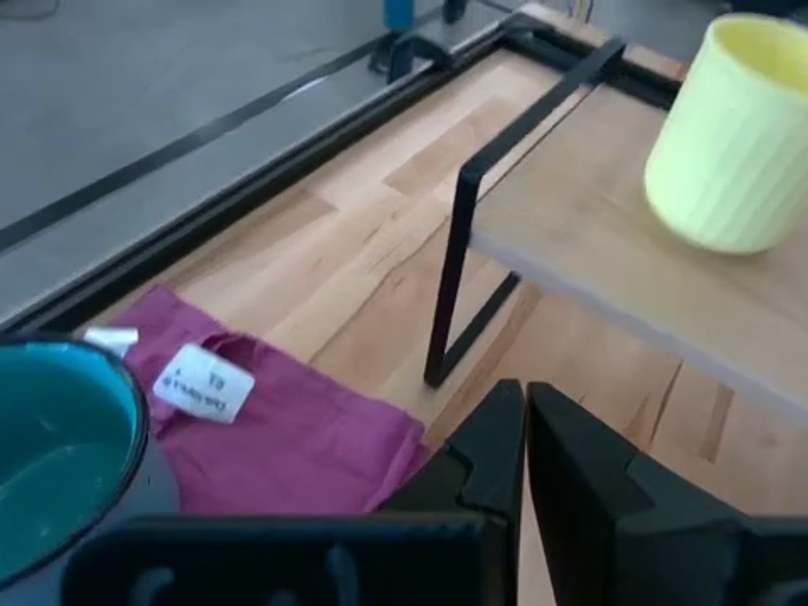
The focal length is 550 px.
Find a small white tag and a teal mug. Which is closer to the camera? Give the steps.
Small white tag: at (204, 384), depth ≈ 34.7 cm
Teal mug: at (51, 468), depth ≈ 30.7 cm
Comparison: 30.7 < 34.7
Closer to the camera: teal mug
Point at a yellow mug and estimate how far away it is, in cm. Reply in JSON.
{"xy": [786, 100], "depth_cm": 22.0}
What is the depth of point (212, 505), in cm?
31.8
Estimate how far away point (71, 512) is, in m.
0.298
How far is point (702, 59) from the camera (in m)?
0.247
